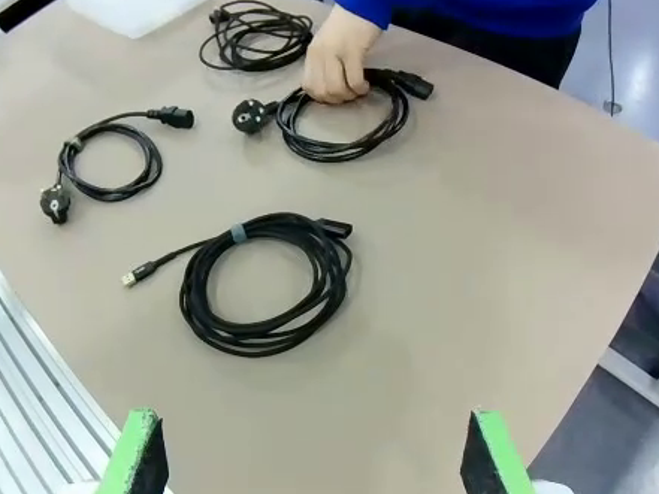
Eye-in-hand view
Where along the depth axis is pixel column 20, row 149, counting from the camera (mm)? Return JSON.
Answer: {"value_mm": 675}
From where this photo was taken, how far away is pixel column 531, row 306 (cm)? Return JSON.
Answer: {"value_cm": 44.0}
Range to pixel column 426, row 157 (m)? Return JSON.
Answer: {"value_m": 0.557}
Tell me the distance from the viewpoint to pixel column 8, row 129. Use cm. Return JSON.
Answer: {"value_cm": 71.7}
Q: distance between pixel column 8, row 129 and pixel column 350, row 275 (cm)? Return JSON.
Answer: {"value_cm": 60.1}
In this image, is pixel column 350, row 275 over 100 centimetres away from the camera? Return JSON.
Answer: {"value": false}
